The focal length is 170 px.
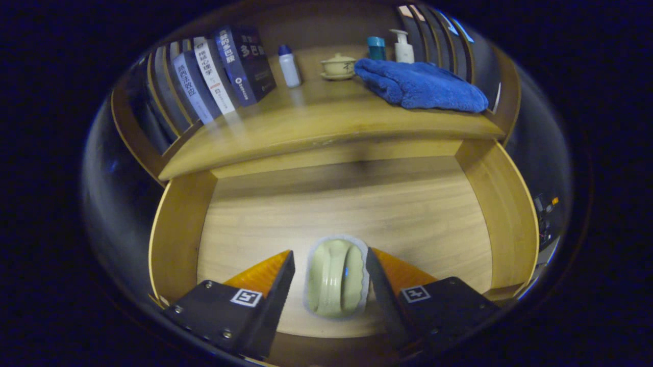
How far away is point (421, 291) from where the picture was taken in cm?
6.3

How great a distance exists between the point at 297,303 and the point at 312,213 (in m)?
0.145

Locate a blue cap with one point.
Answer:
(284,50)

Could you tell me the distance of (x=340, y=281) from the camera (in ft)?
0.476

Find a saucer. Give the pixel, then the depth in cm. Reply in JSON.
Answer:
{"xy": [338, 78], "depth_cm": 27.4}

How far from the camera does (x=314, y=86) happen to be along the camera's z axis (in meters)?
0.277

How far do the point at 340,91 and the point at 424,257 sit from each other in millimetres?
307

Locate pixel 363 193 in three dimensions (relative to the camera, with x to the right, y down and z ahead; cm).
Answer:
(4.9, 0.6, 24.2)

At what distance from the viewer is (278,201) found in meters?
0.254

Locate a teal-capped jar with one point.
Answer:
[377,48]

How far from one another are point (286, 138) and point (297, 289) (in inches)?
7.87

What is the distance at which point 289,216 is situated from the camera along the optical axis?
235 millimetres

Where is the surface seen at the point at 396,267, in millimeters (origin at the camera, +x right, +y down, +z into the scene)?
(47, 64, 102)

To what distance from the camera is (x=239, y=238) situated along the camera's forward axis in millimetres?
220

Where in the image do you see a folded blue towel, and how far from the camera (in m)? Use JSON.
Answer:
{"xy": [420, 85], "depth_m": 0.129}

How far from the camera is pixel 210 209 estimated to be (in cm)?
26.0

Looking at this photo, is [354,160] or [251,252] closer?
[251,252]

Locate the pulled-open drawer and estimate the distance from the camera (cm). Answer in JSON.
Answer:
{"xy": [352, 204], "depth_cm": 23.4}

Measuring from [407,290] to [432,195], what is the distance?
19.8cm

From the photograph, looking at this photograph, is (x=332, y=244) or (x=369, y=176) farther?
(x=369, y=176)

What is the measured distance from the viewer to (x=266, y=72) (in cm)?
28.3

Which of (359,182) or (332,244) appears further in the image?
(359,182)

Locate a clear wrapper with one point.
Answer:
(336, 278)
